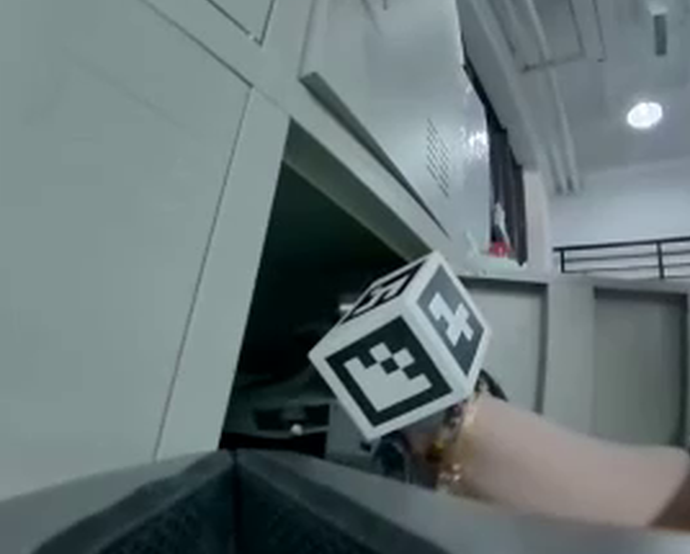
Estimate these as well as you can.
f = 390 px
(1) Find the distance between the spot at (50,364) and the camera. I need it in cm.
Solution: 9.6
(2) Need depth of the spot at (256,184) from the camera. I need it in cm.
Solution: 17.9
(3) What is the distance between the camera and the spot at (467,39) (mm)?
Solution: 4031
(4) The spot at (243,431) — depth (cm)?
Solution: 25.8
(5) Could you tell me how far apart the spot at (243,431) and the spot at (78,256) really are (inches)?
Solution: 7.6
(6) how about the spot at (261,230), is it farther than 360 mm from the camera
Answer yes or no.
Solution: No.
